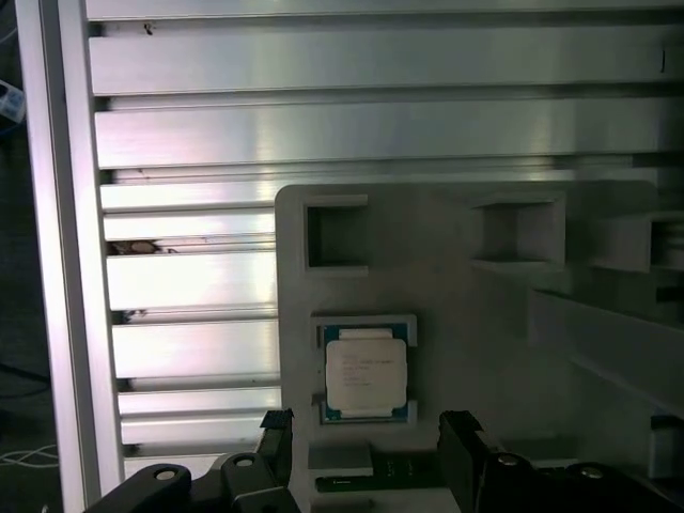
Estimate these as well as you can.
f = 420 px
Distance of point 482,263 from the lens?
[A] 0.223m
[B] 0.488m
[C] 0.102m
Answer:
A
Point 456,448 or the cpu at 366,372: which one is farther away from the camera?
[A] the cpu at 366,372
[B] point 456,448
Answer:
A
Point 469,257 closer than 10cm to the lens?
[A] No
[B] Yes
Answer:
A
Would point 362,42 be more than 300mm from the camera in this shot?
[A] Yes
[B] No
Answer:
B
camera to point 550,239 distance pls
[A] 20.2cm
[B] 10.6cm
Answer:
A
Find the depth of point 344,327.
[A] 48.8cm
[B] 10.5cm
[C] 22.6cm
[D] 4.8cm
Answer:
C
